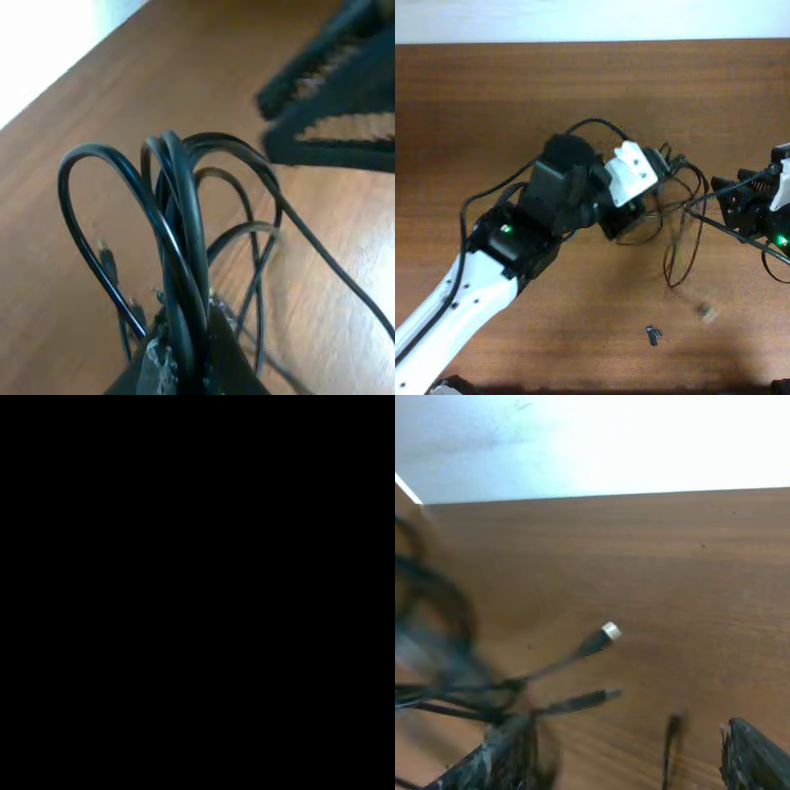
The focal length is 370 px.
[request] How far is the silver-tipped plug near (609, 632) from the end of the gripper fingers?
[reply] 34.6 centimeters
